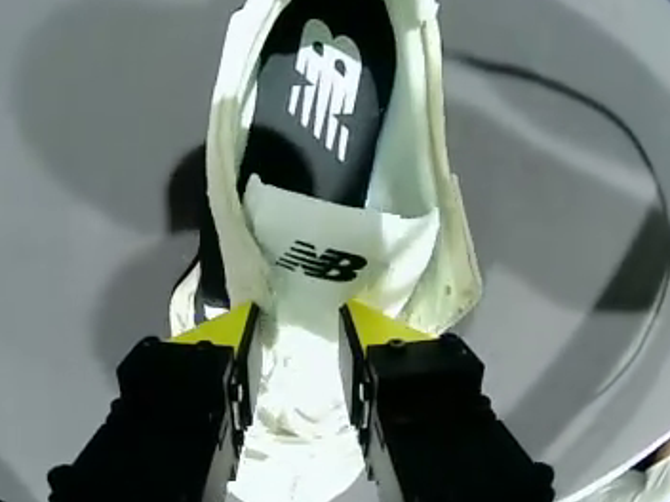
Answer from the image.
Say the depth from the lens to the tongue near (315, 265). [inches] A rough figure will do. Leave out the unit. 5
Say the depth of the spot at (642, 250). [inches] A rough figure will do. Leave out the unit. 12
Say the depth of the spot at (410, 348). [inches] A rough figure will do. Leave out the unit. 4
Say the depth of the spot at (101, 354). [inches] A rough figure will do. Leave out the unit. 8
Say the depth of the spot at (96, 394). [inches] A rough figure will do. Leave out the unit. 8
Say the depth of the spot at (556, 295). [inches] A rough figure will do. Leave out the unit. 11
